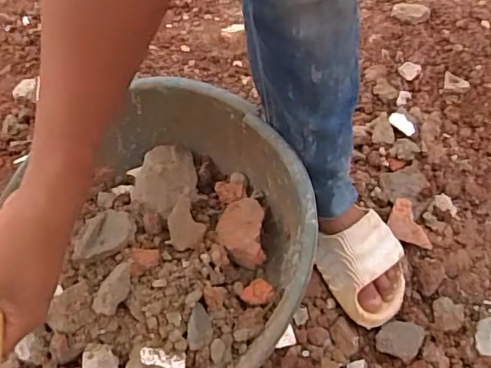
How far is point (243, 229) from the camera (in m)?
0.696
